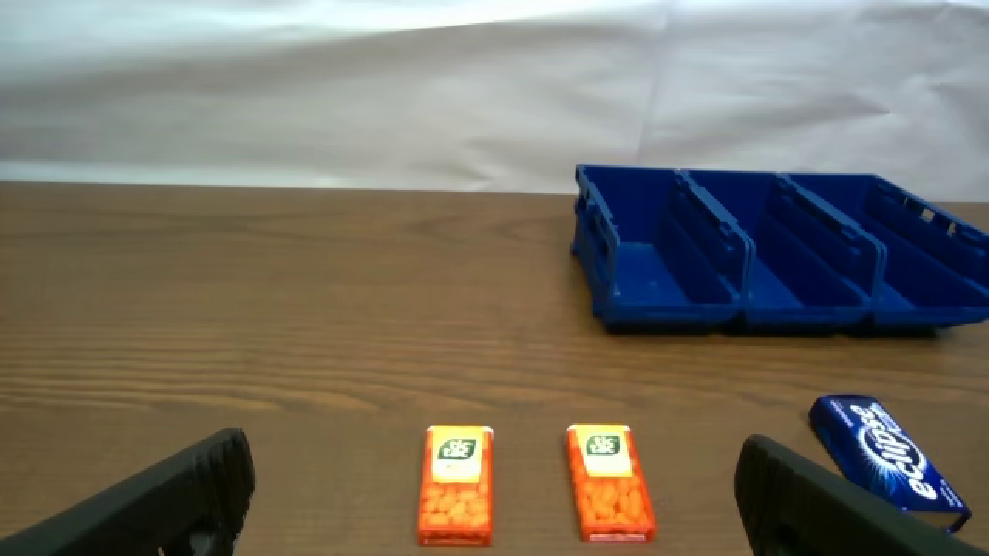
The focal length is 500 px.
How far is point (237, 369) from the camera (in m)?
0.33
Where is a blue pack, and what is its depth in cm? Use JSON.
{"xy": [884, 464], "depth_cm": 26.5}
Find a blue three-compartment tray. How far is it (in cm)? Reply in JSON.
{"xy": [733, 249], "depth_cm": 36.5}
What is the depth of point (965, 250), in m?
0.38
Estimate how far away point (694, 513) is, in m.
0.26
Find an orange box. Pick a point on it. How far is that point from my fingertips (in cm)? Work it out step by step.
Where the fingertips would meet: pixel (485, 464), depth ≈ 9.6 cm
Orange box: pixel (458, 493), depth ≈ 25.3 cm
Forward = object depth − fingertip depth = 25.3 − 9.6 = 15.7 cm
Right of the fingertips ≈ -1.3 cm
Down from the fingertips ≈ 7.3 cm
Distance = √(forward² + right² + down²) = √(15.7² + (-1.3)² + 7.3²) = 17.4 cm
